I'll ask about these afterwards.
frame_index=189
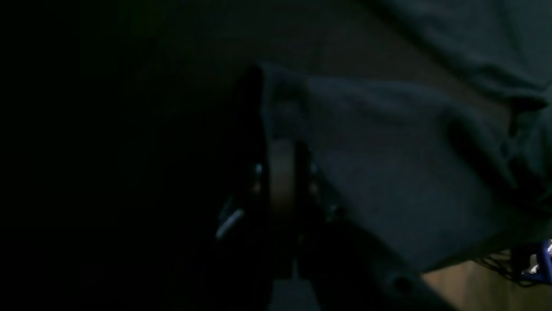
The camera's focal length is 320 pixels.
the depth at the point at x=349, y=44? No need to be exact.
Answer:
17 cm
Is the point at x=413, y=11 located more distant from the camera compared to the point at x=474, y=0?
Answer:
no
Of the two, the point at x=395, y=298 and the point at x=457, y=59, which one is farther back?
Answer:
the point at x=457, y=59
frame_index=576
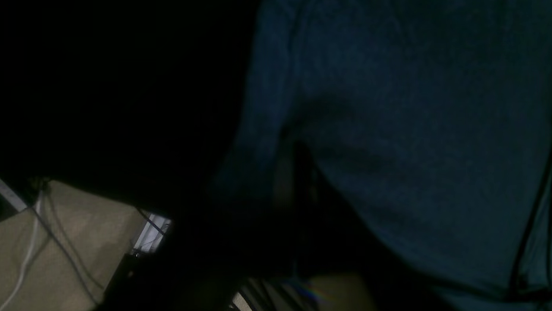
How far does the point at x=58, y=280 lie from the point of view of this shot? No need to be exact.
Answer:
78 cm
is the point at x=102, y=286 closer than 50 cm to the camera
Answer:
no
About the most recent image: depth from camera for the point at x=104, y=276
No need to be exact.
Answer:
83 cm
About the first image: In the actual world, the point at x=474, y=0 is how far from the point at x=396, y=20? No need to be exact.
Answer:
11 cm
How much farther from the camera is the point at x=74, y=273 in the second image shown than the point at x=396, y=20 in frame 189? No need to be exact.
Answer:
60 cm
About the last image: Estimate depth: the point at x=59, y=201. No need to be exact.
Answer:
75 cm
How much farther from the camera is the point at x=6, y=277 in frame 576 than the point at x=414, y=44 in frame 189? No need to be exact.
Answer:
52 cm
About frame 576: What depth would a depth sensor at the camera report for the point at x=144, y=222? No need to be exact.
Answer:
85 cm
